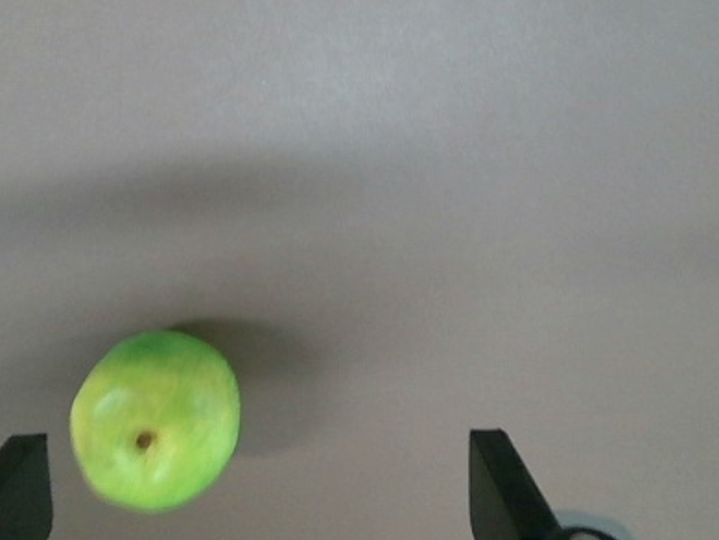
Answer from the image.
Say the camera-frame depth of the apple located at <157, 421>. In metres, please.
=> 0.325 m.
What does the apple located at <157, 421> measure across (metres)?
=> 0.080 m.
